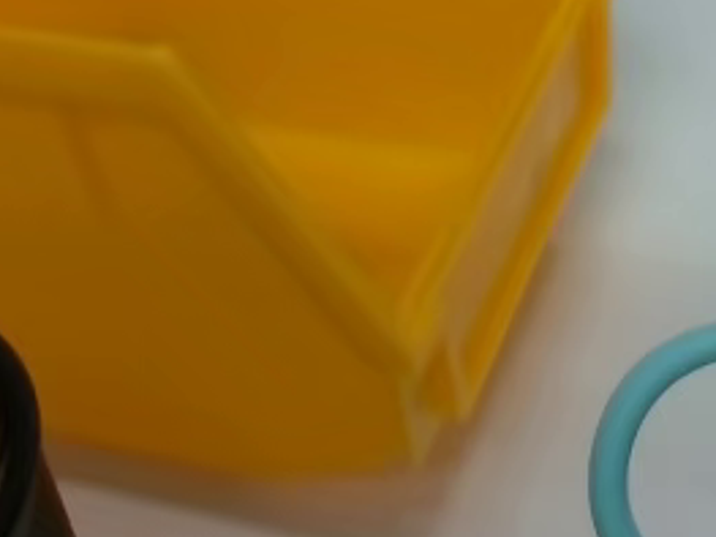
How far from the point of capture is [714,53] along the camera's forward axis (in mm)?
449

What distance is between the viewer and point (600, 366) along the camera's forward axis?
36.6cm

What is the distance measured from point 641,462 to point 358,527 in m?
0.060

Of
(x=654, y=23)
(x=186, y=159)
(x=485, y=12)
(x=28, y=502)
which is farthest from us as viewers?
(x=654, y=23)

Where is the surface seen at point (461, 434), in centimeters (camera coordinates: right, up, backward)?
(2.2, -3.6, -35.6)

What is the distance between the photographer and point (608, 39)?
1.254ft

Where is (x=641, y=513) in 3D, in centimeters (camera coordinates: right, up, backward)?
(5.7, -4.9, -33.3)

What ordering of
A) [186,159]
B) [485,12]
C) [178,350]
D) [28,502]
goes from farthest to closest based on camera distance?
[485,12]
[178,350]
[186,159]
[28,502]

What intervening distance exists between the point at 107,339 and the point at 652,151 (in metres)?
0.160

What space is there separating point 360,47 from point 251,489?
11.9 centimetres

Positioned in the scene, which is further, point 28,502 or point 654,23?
point 654,23

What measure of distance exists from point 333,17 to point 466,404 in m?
0.129

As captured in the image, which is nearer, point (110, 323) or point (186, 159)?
point (186, 159)

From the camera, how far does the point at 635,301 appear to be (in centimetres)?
38.0

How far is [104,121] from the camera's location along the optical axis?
0.278 meters

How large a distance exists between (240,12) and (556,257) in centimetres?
10.2

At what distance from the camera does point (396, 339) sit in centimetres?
28.7

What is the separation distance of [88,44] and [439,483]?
12.8 centimetres

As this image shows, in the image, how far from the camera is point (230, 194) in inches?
10.94

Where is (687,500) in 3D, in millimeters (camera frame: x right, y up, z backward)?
(66, -47, -334)

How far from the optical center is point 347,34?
1.344 feet

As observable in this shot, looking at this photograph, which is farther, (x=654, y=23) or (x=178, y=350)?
(x=654, y=23)

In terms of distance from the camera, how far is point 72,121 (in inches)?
11.09
